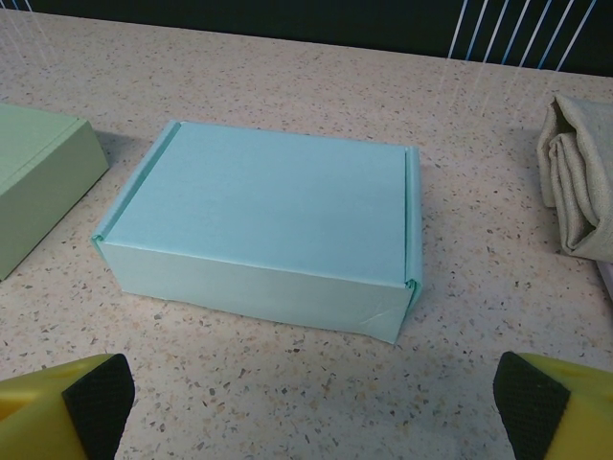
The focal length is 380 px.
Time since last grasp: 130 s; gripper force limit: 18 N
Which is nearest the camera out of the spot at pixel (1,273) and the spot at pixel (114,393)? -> That would be the spot at pixel (114,393).
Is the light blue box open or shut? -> Shut
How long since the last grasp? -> It has been 130 s since the last grasp.
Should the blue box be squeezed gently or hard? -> Gently
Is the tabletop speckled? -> Yes, it's speckled.
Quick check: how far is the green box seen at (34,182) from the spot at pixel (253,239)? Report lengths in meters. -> Around 0.141 m.
